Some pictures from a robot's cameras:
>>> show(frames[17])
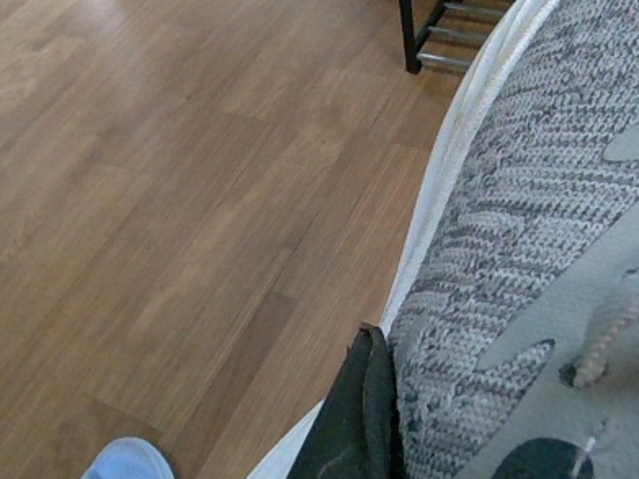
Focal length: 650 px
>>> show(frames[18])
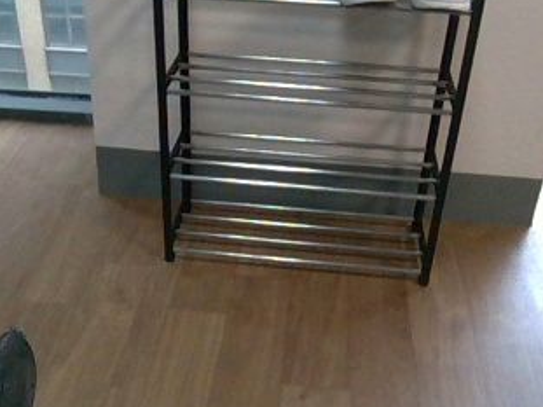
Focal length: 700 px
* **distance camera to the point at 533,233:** 52 inches
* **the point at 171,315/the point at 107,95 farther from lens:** the point at 107,95
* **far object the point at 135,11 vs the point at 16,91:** the point at 16,91
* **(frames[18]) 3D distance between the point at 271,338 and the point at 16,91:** 45 inches
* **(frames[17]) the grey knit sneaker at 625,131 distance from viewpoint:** 3 inches
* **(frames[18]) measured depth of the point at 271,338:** 41 inches
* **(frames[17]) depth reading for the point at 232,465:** 24 inches
